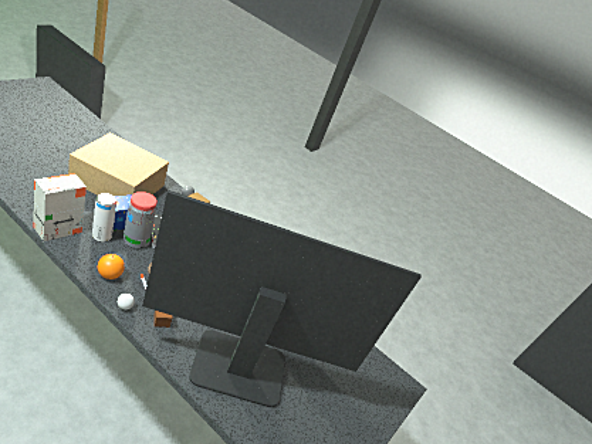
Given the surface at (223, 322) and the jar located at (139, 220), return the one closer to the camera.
the surface at (223, 322)
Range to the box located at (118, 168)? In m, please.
1.48 meters
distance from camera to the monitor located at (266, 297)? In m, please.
0.99 meters
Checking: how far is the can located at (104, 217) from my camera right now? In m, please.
1.30 meters
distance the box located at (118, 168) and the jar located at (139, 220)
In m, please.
0.26 meters
